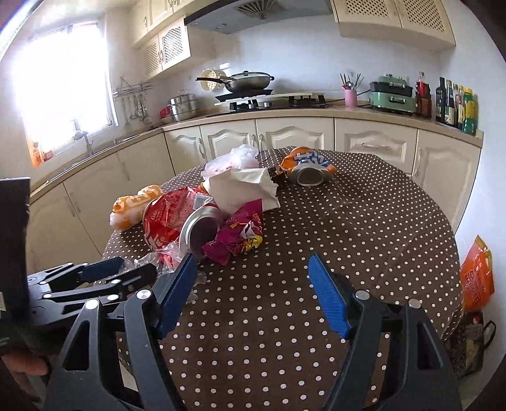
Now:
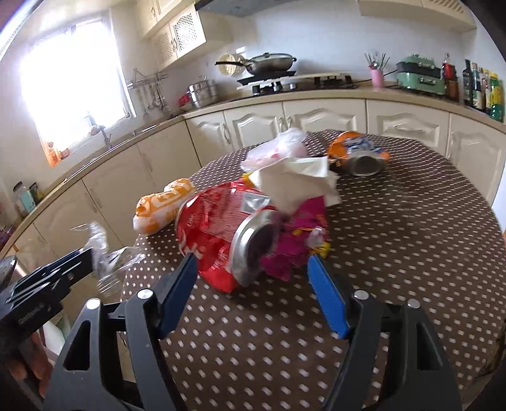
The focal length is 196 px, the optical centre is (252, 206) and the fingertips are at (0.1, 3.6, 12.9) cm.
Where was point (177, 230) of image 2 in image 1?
[144, 225]
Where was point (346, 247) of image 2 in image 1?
[279, 241]
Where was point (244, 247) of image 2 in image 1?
[187, 235]
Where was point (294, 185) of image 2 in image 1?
[237, 190]
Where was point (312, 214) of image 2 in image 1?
[248, 213]
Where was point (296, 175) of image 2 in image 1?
[240, 182]
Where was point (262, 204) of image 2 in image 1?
[206, 202]
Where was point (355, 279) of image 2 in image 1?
[282, 266]
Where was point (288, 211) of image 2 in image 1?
[231, 210]
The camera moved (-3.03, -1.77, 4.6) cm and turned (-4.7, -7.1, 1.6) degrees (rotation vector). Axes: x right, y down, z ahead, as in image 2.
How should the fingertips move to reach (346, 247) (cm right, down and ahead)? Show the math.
In image 1: (279, 241)
Lens distortion: too large to triangulate
Depth ~ 16.3 cm
Right of the camera ~ 8.6 cm
Down from the camera ~ 3.8 cm
From the fingertips = (right, down, depth) - fingertips = (8.6, 3.8, 16.3) - (0.1, 3.6, 12.9) = (8.5, 0.2, 3.4) cm
Would the fingertips close on that exact spot? no
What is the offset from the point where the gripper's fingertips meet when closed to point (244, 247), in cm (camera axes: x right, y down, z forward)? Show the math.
In image 1: (187, 235)
Lens distortion: small
Without the rotation = (187, 235) rotated by (4.7, 7.1, -1.6) degrees = (214, 219)
Disparity in x = 214 - 244 = -30 px
Pixels from centre = 214 - 252 = -38 px
Depth = (focal length * move right - pixels from centre * move ahead) / disparity = (196 * (-3.03) - (-38) * 4.6) / (-30) = (-593.88 - (-174.8)) / (-30) = -419.08 / (-30) = 14.0 cm
Right of the camera = (x - centre x) * depth / focal length = (244 - 252) * 14.0 / 196 = -0.6 cm
Down from the camera = (y - centre y) * depth / focal length = (247 - 206) * 14.0 / 196 = 2.9 cm
From the fingertips = (right, down, depth) - fingertips = (-0.6, 2.9, 14.0) - (0.1, 3.6, 12.9) = (-0.7, -0.7, 1.1) cm
Would the fingertips close on that exact spot? maybe
